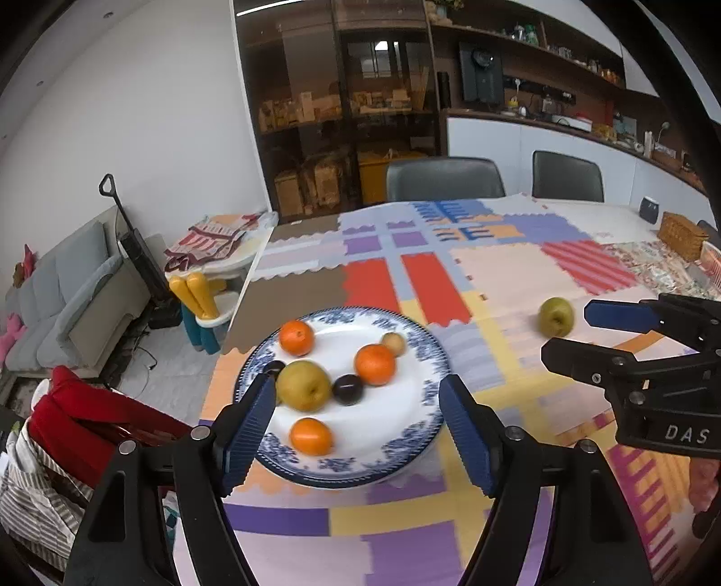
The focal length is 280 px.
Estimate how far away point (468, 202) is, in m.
0.647
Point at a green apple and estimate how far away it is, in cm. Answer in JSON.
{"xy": [557, 312], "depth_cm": 25.4}
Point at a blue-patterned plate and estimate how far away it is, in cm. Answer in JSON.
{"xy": [379, 434], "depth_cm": 22.2}
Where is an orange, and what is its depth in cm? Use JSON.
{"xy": [374, 363], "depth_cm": 24.9}
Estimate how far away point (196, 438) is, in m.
0.069
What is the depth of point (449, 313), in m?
0.337
